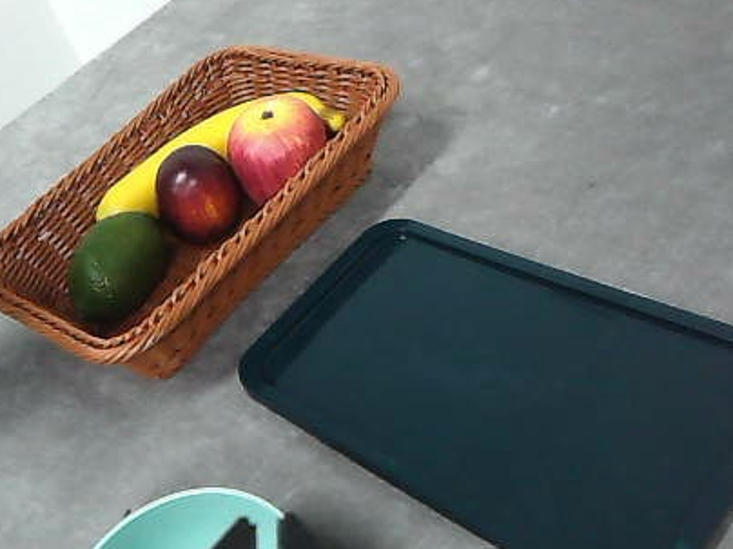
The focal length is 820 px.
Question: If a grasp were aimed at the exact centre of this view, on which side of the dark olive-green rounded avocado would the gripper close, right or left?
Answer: Right

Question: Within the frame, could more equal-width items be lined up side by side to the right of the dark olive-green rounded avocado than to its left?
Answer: Yes

